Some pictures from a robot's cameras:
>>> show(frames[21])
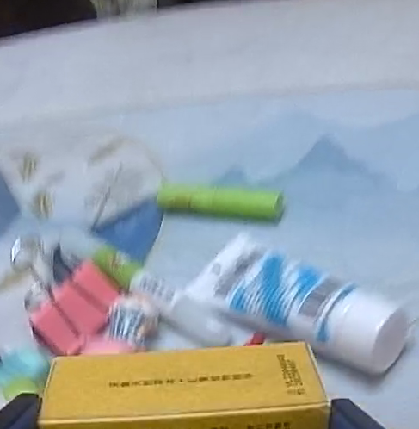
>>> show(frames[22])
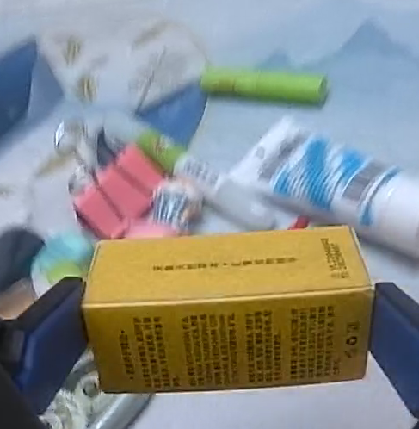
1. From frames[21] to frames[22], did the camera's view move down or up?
down
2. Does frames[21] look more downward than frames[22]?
no
